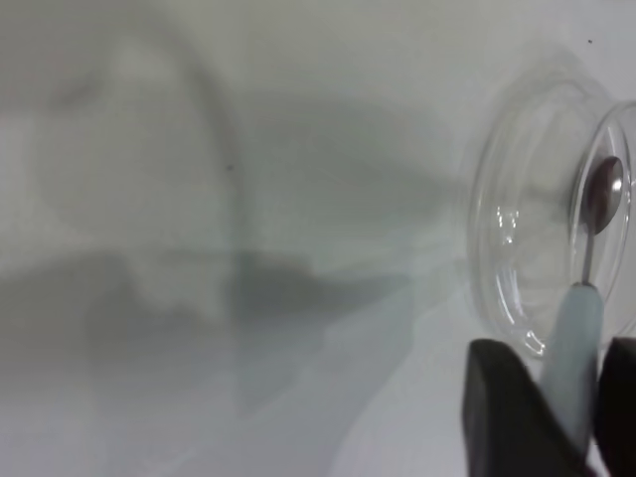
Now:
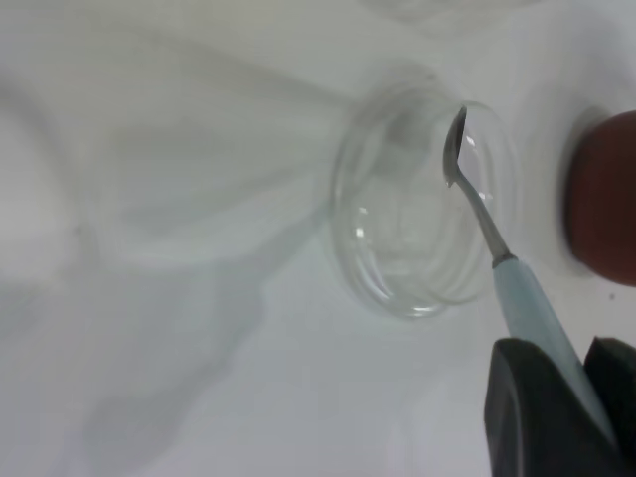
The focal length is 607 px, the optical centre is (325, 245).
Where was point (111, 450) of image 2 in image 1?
[227, 457]
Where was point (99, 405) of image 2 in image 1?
[221, 399]
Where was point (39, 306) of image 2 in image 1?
[168, 264]
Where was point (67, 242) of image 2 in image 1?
[208, 184]
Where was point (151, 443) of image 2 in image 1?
[270, 451]
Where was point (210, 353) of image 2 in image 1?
[342, 344]
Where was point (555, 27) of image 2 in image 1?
out of view
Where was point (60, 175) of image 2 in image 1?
[210, 94]
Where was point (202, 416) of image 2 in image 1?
[325, 422]
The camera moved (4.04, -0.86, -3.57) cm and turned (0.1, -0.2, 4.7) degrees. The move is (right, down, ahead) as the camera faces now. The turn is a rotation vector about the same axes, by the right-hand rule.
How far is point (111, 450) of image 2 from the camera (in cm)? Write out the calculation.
Same point in image 1: (227, 457)
Lens distortion: small
Without the rotation = (227, 457) rotated by (-0.1, 0.2, -4.7) degrees = (247, 465)
Parallax in x = 247 − 111 = 136 px
Pixels from centre = 247 − 325 = -78 px
Depth = (focal length × move right − pixels from centre × move ahead) ÷ parallax = (607 × 4.04 − (-78) × (-3.57)) ÷ 136 = (2452.28 − 278.46) ÷ 136 = 2173.82 ÷ 136 = 16.0 cm
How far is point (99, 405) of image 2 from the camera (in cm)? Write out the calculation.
Same point in image 1: (221, 399)
Lens distortion: small
Without the rotation = (221, 399) rotated by (-0.1, 0.2, -4.7) degrees = (236, 408)
Parallax in x = 236 − 99 = 137 px
Pixels from centre = 236 − 325 = -89 px
Depth = (focal length × move right − pixels from centre × move ahead) ÷ parallax = (607 × 4.04 − (-89) × (-3.57)) ÷ 137 = (2452.28 − 317.73) ÷ 137 = 2134.55 ÷ 137 = 15.6 cm
